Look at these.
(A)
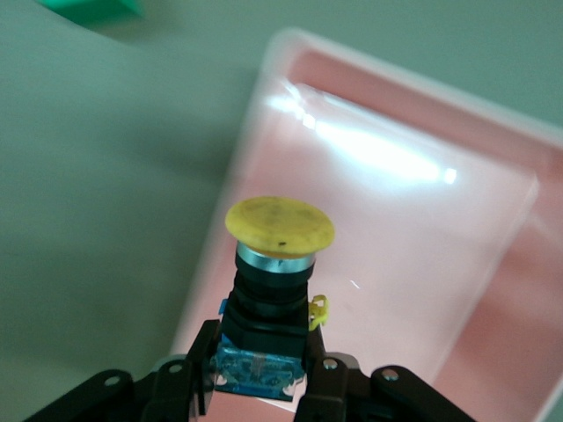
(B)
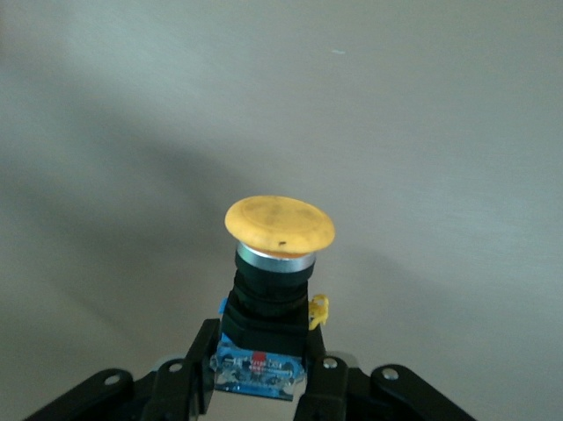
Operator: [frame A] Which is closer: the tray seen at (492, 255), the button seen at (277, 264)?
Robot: The button
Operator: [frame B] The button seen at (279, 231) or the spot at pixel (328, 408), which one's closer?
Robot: The spot at pixel (328, 408)
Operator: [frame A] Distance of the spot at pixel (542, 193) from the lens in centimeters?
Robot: Around 26.8 cm
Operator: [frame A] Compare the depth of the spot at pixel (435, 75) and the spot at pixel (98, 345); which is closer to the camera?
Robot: The spot at pixel (435, 75)
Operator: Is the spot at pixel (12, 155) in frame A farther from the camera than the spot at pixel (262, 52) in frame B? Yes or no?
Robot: Yes
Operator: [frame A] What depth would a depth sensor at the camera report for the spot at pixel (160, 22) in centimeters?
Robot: Around 27.3 cm
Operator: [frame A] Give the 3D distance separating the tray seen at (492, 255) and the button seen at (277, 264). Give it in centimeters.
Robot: Around 25.4 cm
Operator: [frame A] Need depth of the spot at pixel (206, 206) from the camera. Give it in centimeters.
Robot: Around 30.3 cm
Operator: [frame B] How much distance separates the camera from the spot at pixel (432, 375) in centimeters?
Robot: Around 25.8 cm
